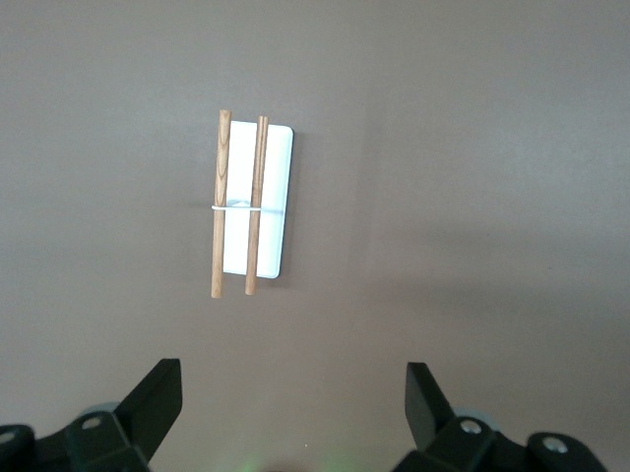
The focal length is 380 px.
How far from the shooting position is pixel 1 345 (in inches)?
26.82

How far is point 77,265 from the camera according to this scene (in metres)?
0.65

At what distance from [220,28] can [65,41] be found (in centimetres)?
24.7

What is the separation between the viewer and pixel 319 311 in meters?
0.63

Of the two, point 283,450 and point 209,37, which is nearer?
point 209,37

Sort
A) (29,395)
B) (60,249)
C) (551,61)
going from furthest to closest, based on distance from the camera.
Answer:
(29,395)
(60,249)
(551,61)

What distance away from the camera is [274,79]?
0.58 metres

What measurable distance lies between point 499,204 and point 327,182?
267mm

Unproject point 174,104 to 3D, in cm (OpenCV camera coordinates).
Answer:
(-22.4, -21.2, 59.3)

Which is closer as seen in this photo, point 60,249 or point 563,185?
point 563,185

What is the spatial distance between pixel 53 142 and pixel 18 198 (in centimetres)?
11.7

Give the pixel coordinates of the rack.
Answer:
(251, 206)

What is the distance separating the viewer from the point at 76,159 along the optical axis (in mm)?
618

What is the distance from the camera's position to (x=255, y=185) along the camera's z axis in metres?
0.51

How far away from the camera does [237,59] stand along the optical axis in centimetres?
57.6

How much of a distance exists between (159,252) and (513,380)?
624 mm

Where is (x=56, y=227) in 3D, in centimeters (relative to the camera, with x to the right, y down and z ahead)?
(-44.2, -2.1, 63.9)

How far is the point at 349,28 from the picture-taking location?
1.831 feet
